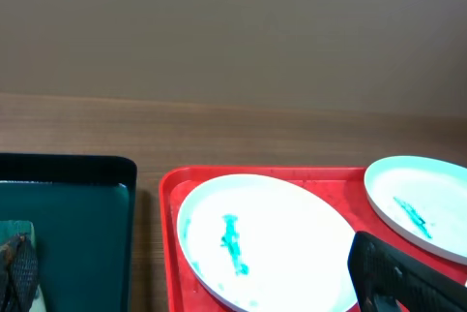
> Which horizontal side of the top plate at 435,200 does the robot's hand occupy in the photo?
Left
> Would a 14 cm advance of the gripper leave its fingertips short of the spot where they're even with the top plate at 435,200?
Yes
